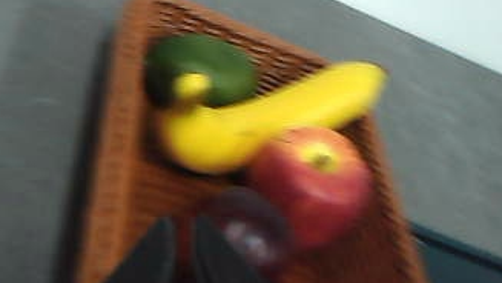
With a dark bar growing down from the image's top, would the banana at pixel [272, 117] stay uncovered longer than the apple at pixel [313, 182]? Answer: No
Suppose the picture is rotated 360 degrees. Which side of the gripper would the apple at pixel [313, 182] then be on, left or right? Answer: Right
